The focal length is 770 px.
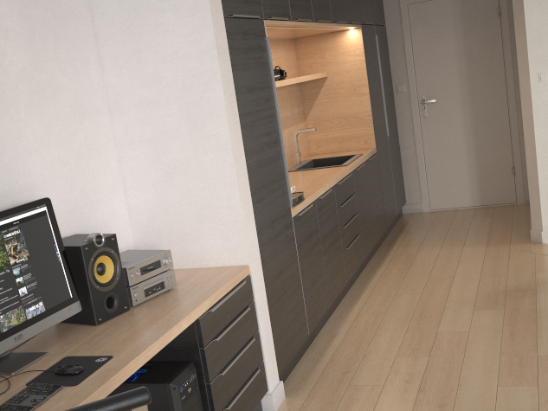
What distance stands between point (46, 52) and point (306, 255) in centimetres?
197

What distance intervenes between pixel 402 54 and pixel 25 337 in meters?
5.82

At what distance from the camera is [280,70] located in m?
5.77

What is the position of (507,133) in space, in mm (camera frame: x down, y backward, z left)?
(-688, -7559, -2241)

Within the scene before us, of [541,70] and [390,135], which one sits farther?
[390,135]

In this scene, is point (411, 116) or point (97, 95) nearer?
point (97, 95)

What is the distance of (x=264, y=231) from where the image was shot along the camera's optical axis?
12.6ft

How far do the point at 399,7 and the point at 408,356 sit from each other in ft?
14.5

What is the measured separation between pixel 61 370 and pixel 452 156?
233 inches

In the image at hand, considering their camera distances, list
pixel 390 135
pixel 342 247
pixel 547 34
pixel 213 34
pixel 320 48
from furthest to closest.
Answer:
pixel 390 135 → pixel 320 48 → pixel 547 34 → pixel 342 247 → pixel 213 34

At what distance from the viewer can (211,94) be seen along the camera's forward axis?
138 inches

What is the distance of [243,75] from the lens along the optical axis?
3.76 meters

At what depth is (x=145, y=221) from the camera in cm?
374

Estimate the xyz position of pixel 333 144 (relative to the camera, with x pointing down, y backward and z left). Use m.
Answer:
(-0.54, -6.83, -0.52)

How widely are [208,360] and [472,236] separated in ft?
13.4

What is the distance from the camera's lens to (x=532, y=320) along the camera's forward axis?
449cm

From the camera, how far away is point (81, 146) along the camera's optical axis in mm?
3419

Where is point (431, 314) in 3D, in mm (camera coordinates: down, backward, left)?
(680, -4833, -977)

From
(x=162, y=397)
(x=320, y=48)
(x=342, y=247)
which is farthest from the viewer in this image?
(x=320, y=48)

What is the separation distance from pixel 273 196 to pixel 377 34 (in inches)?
146

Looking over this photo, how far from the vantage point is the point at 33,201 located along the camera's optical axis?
9.28 feet

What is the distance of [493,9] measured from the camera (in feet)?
24.2

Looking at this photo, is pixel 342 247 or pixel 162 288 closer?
pixel 162 288
